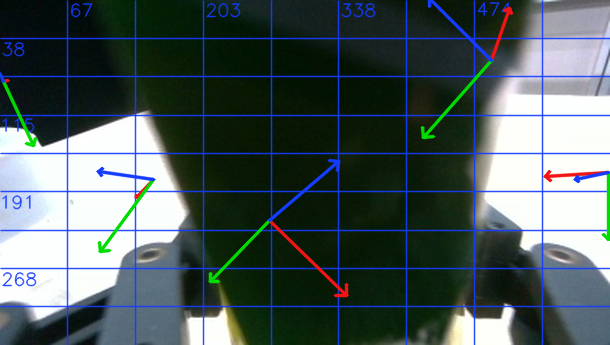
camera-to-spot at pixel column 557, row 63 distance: 1.17 m.
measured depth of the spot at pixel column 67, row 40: 0.61 m.
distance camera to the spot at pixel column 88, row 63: 0.64 m.
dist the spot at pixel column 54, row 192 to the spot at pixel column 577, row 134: 0.42 m.
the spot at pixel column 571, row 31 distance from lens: 1.10 m.
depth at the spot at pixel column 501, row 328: 0.13 m.
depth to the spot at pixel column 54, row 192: 0.17 m.
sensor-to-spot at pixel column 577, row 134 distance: 0.29 m.
